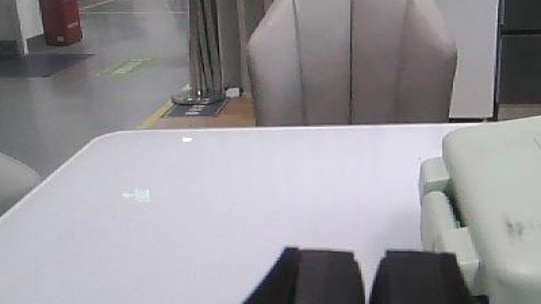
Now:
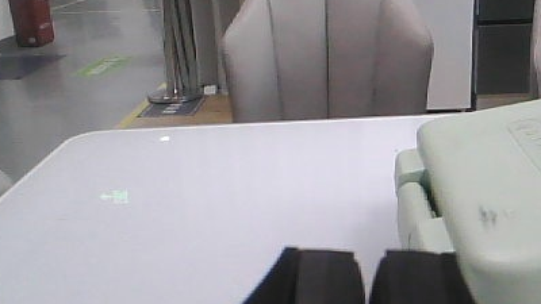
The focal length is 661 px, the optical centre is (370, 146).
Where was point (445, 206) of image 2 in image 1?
[470, 216]
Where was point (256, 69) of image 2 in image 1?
[280, 73]
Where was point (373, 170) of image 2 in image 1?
[396, 178]
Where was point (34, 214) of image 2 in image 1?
[60, 210]
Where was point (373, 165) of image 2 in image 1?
[396, 172]
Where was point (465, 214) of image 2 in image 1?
[491, 224]
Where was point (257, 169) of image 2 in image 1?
[280, 173]
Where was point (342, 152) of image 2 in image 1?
[365, 158]
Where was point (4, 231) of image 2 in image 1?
[31, 227]
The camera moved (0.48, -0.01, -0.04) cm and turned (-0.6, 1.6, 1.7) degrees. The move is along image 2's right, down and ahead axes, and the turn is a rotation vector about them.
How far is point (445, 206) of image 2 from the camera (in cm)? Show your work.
Same point in image 1: (470, 216)
Lens distortion: small
With the camera's turn undone = (470, 216) rotated by (0.6, -1.6, -1.7) degrees = (453, 206)
Parallax in x = 453 - 445 = 8 px, too small to triangulate
Depth ~ 43.0 cm
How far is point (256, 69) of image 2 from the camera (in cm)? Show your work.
Same point in image 1: (280, 73)
Lens distortion: small
With the camera's turn undone = (280, 73) rotated by (0.6, -1.6, -1.7) degrees = (259, 69)
Parallax in x = 259 - 256 = 3 px, too small to triangulate
Depth ~ 154.8 cm
